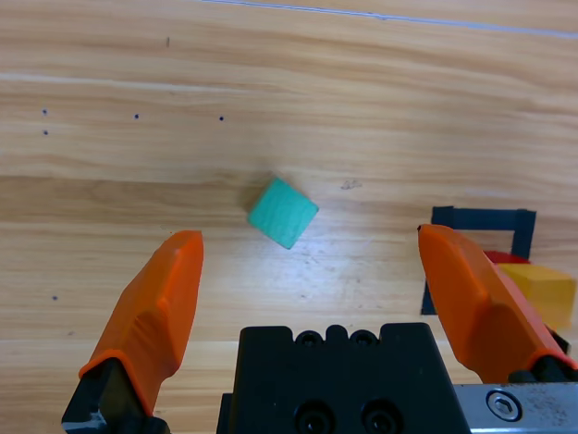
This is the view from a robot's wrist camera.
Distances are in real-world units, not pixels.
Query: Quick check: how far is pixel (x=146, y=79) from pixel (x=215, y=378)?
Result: I'd say 26.4 cm.
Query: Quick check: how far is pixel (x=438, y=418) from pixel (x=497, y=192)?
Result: I'd say 31.9 cm.
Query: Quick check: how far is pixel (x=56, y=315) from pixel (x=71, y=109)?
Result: I'd say 17.2 cm.
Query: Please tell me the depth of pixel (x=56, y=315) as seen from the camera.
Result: Depth: 30.6 cm.
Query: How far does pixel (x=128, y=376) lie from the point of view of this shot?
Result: 8.1 cm.
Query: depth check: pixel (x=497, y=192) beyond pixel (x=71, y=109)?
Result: Yes
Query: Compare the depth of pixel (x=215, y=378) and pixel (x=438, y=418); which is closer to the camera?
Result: Pixel (x=438, y=418).
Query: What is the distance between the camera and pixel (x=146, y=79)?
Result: Around 28.6 cm.
